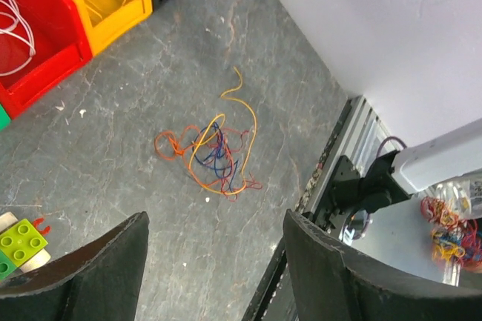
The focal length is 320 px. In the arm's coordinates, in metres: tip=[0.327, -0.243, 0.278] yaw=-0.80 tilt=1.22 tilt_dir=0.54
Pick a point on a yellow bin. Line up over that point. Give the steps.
Yellow bin: at (111, 16)
Going straight down, the gripper lands at: (92, 248)
Gap right in the picture ≈ -0.018 m (as if seen from straight overhead; perspective puts the point's pixel right of the landing spot)
Gap up in the picture ≈ 0.270 m
Picture right, in the arm's axes = (cos(yaw), sin(yaw)) = (cos(-0.80), sin(-0.80)) = (0.697, -0.717)
Picture up, in the arm's axes = (-sin(yaw), cos(yaw)) = (0.717, 0.697)
Move = gap right · picture right + gap up · picture up = -0.018 · (0.697, -0.717) + 0.270 · (0.717, 0.697) = (0.181, 0.201) m
New position = tip + move = (0.327, -0.243) + (0.181, 0.201) = (0.508, -0.042) m
Distance to move = √(0.181² + 0.201²) = 0.270 m
Lined up before moving (within 0.02 m)? 0.270 ≥ 0.02, so no
